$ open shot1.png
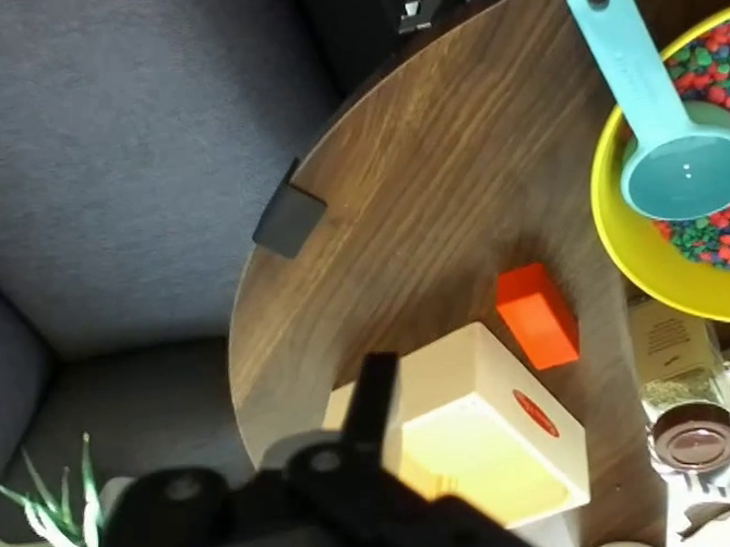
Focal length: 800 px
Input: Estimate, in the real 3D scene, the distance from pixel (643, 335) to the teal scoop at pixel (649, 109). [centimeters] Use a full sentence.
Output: The distance of pixel (643, 335) from the teal scoop at pixel (649, 109) is about 17.8 cm.
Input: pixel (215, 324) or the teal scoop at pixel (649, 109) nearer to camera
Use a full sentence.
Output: In this photo, of pixel (215, 324) and the teal scoop at pixel (649, 109), the one closer to the camera is the teal scoop at pixel (649, 109).
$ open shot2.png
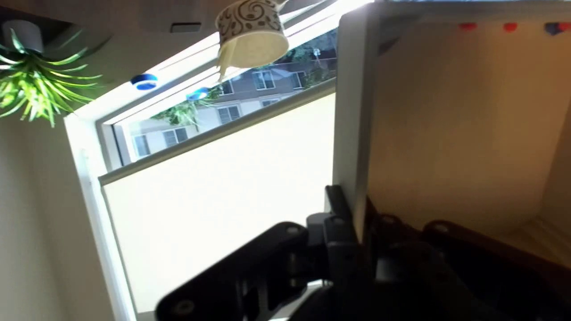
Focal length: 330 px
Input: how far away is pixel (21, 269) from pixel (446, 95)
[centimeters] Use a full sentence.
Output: The distance from pixel (446, 95) to pixel (21, 269) is 135.7 cm.
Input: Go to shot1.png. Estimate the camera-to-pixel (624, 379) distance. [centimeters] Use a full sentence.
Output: Pixel (624, 379) lies at roughly 53.0 cm from the camera.
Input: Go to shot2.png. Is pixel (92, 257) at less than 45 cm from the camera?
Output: Nope
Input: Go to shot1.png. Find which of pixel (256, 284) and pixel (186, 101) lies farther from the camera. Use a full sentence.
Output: Of pixel (256, 284) and pixel (186, 101), the one sitting further away is pixel (186, 101).
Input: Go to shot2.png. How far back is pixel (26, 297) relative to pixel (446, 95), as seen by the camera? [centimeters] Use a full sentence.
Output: Pixel (26, 297) is farther from the camera than pixel (446, 95) by 87.7 cm.
